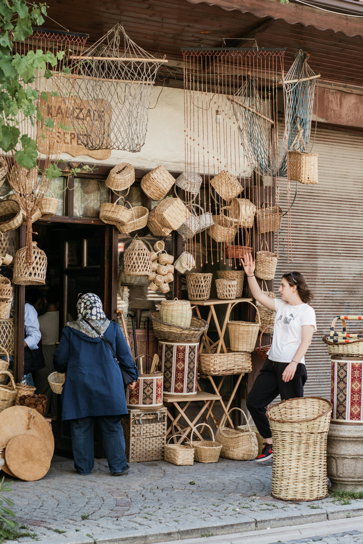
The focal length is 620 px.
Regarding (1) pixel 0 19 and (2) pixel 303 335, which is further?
(2) pixel 303 335

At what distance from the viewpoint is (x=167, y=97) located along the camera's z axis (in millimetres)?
7059

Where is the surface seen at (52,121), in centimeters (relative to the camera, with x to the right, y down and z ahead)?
(-108, -126, 517)

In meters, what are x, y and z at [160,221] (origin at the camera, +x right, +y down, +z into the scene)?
(-0.23, -0.55, 6.75)

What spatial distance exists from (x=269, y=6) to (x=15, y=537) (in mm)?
5207

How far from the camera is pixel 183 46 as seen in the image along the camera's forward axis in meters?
6.78

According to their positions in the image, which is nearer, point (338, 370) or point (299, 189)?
point (338, 370)

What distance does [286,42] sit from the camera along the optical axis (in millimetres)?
6789

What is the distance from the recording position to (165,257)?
685cm

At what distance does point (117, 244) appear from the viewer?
6.74 metres

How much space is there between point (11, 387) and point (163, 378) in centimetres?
163

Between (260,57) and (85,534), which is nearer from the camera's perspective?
(85,534)

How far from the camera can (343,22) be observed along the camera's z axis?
645 cm

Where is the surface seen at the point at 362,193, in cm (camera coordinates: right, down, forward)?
(247, -107, 843)

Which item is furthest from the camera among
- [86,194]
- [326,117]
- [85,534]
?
[326,117]

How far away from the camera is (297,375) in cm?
593

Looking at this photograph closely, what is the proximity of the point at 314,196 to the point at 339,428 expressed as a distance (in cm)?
370

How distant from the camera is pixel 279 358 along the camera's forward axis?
6043 millimetres

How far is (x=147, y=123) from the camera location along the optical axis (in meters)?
6.28

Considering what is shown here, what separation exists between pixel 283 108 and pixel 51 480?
5.06 m

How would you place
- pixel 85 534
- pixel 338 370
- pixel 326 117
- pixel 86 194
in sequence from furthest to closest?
pixel 326 117
pixel 86 194
pixel 338 370
pixel 85 534

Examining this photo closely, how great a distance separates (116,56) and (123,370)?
3.22 meters

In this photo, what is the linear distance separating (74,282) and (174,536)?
3665 mm
